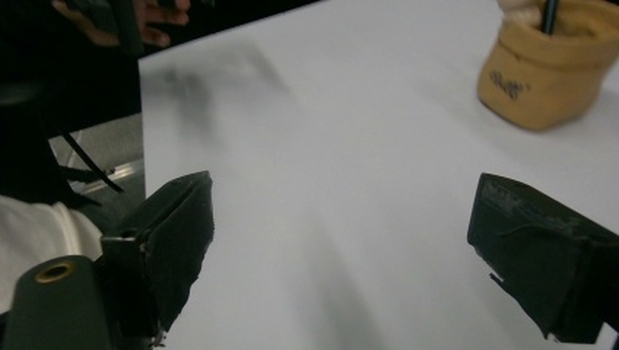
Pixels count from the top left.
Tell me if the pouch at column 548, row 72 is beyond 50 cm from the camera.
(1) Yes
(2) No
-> 2
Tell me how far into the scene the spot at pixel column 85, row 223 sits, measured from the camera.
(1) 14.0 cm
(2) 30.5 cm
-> 2
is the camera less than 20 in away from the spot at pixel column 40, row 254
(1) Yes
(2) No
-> 1
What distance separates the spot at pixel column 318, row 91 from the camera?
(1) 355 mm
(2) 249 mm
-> 1
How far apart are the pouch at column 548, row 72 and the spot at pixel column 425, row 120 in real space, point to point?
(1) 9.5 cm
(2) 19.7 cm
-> 1
